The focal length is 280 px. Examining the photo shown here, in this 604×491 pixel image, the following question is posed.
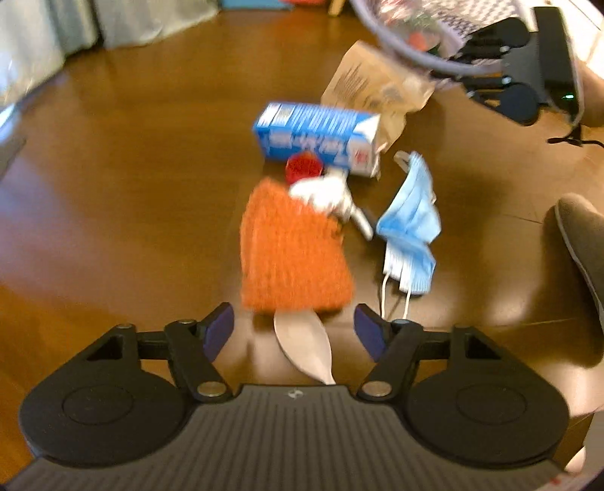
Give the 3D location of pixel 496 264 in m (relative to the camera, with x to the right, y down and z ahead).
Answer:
(0.226, 0.026, 0.258)

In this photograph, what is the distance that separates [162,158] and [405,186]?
0.900ft

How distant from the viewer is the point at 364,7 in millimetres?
242

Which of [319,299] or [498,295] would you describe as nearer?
[319,299]

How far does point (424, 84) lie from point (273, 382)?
318 mm

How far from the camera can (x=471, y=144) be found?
0.356 metres

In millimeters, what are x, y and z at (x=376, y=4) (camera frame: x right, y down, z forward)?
(99, -293, 246)

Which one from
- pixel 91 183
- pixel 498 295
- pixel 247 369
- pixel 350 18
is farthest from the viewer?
pixel 350 18

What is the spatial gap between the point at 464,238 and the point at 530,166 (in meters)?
0.272

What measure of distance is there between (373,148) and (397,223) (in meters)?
0.075

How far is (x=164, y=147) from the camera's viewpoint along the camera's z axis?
1.038 ft

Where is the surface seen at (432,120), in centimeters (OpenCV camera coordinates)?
(21.3, -18.9, 37.5)

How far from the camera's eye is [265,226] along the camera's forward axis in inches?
7.64

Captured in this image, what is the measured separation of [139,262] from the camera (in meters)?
0.241

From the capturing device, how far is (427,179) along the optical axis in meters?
0.242

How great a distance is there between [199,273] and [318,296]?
110 millimetres

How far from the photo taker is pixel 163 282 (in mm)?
234

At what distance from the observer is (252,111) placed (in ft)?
1.165

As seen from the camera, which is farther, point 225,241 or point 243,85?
point 243,85

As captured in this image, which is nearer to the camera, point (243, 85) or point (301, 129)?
point (301, 129)

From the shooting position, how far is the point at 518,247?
0.270m

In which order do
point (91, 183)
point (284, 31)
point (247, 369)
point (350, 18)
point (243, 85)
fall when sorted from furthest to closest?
point (350, 18) → point (284, 31) → point (243, 85) → point (91, 183) → point (247, 369)

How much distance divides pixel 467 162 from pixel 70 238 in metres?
0.520
